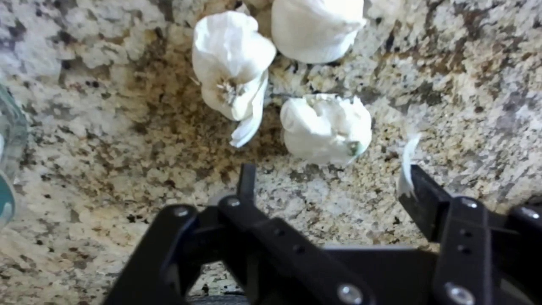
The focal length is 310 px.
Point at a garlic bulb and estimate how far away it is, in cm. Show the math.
Position in the image: (316, 26)
Opposite edges: (271, 31), (358, 31)
Apparent size = 358 - 271 = 87 px
Physical size: about 4.3 cm
Depth = focal length * physical size / apparent size = 310 * 4.3 / 87 = 15.3 cm
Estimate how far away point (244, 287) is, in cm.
10.7
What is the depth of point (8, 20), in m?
0.161
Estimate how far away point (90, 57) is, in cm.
17.4
